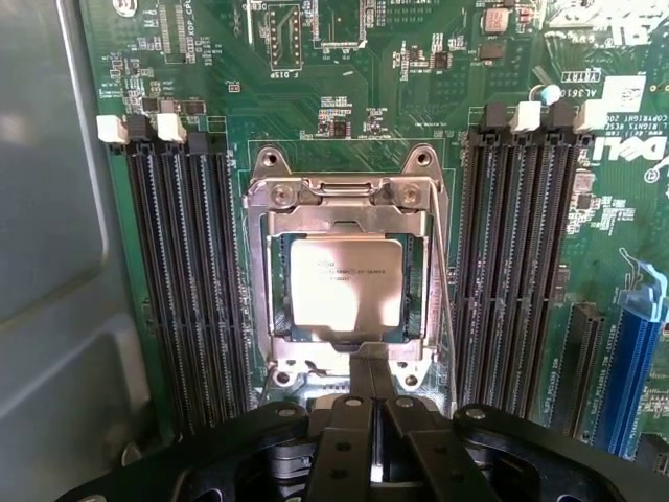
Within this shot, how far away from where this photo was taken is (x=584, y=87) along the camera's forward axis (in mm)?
138

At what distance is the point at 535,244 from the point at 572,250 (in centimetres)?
1.5

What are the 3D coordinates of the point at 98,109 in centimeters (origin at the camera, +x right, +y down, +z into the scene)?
(-8.6, -5.4, 14.9)

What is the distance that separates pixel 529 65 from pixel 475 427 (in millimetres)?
116

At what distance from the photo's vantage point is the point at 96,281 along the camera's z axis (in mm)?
153

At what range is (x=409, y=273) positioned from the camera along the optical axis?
0.516 feet

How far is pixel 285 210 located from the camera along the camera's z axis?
15.3 centimetres

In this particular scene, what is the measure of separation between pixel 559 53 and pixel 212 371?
181 mm

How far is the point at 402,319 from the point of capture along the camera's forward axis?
0.162m

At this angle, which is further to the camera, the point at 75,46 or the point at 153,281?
the point at 153,281

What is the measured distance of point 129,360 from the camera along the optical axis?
0.588ft

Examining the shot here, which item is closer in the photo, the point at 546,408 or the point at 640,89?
the point at 640,89

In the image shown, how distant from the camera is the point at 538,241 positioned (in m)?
0.155

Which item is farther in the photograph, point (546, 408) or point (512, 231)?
point (546, 408)

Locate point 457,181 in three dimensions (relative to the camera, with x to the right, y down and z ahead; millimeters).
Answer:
(45, -27, 150)

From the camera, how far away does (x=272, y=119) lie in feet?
0.482

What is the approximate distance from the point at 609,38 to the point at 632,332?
107mm
